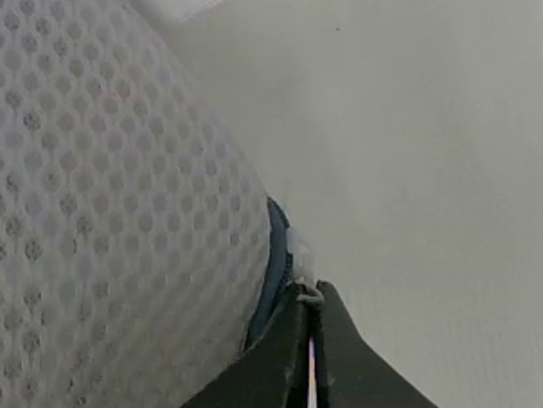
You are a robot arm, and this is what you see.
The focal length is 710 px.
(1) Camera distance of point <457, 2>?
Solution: 25.6 cm
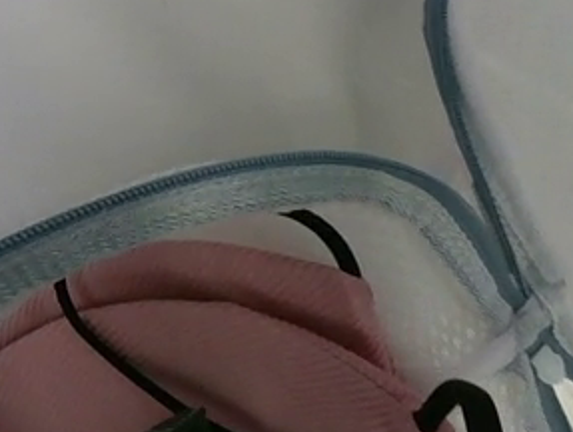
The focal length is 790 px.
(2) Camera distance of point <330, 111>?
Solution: 23.9 cm
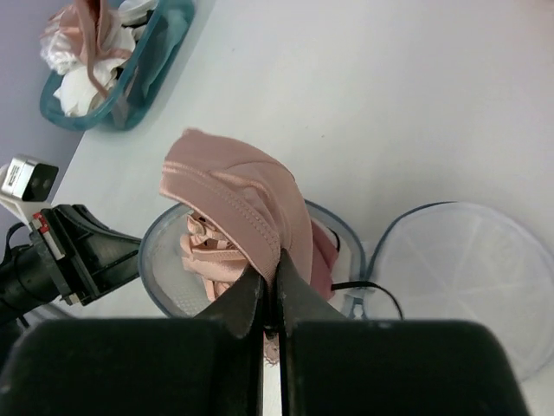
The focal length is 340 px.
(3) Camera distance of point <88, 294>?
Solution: 32.4 cm
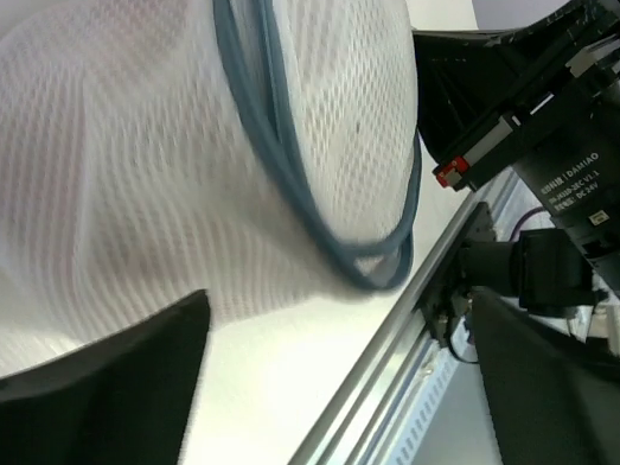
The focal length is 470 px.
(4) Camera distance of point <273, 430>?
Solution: 31.4 cm
